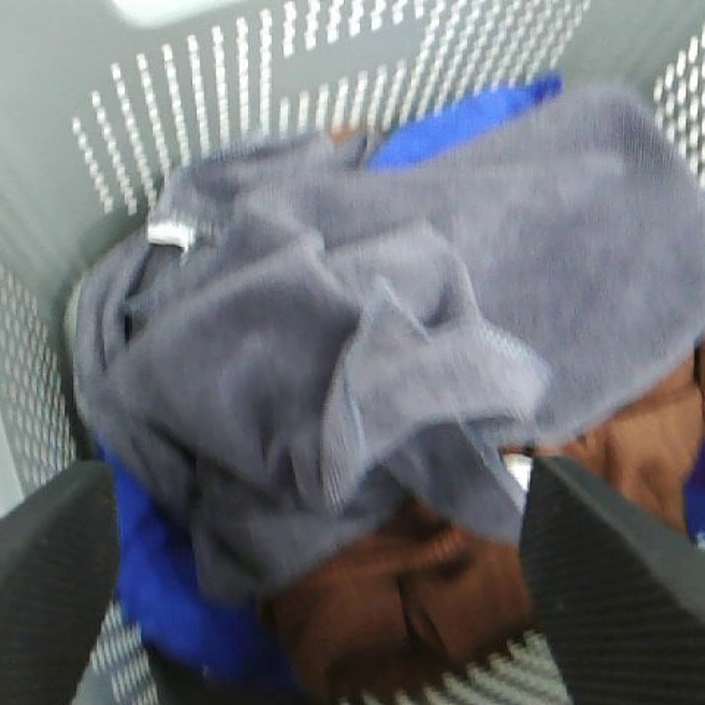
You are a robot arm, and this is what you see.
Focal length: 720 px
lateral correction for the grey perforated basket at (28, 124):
left
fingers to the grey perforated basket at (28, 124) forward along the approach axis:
170mm
